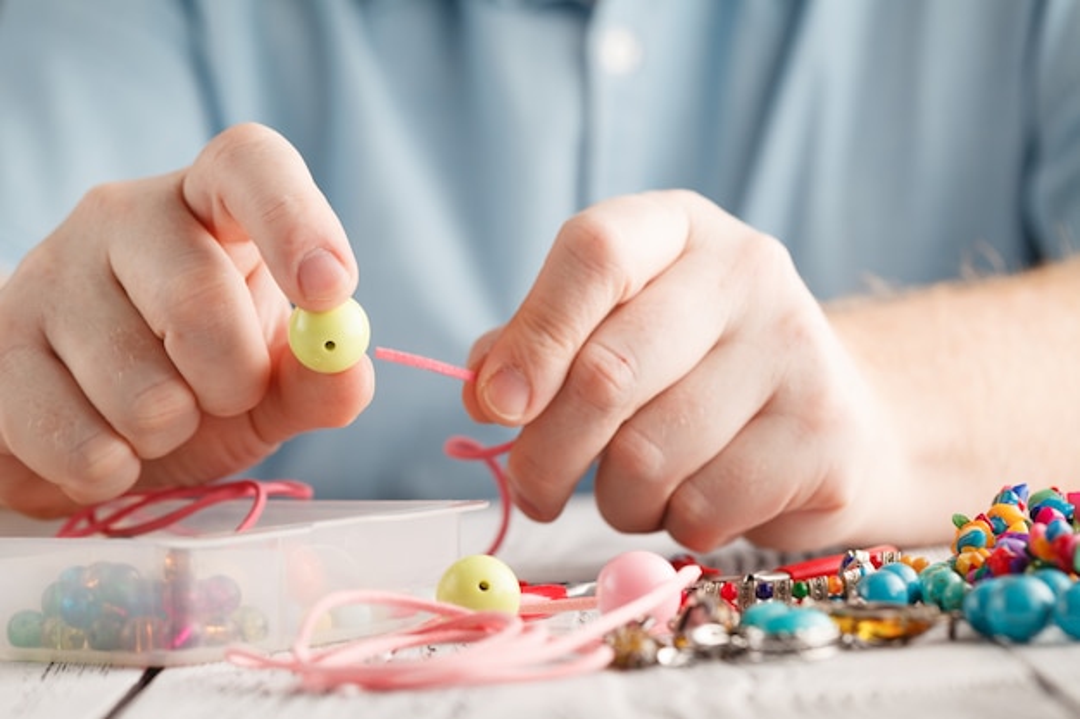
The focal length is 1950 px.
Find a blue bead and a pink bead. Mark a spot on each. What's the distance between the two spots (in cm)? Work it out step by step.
Blue bead: pixel (1018, 607), depth ≈ 43.4 cm
Pink bead: pixel (635, 583), depth ≈ 47.7 cm
Difference in the image plane ≈ 8.3 cm
Depth difference = 47.7 − 43.4 = 4.3 cm
Distance = √(difference in the image plane² + depth difference²) = √(8.3² + 4.3²) = 9.3 cm
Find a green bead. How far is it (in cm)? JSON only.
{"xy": [330, 337], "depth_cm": 49.7}
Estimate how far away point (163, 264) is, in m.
0.537
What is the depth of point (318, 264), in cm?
48.7
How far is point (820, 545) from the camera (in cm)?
62.1
